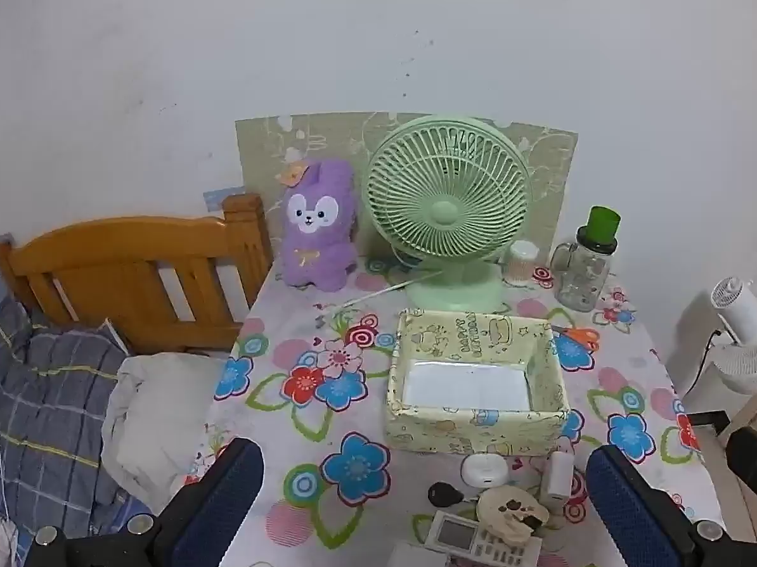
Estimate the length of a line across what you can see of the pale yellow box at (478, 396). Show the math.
Physical size ≈ 17.5 cm
Edge pixels: (475, 452), (483, 314)
Size in the image = √((483 − 475)² + (452 − 314)²) = 138 px
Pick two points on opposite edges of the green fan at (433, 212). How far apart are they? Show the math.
Physical size ≈ 20.8 cm
Edge pixels: (367, 208), (524, 219)
Size in the image = √((524 − 367)² + (219 − 208)²) = 157 px
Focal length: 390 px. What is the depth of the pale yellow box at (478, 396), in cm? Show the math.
Depth = focal length × physical size / size in the image = 390 × 17.5 / 138 = 49.5 cm
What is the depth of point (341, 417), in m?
0.49
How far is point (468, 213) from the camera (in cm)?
45.5
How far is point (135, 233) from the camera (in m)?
0.65
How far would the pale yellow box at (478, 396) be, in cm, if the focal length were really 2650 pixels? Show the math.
Depth = focal length × physical size / size in the image = 2650 × 17.5 / 138 = 336.1 cm
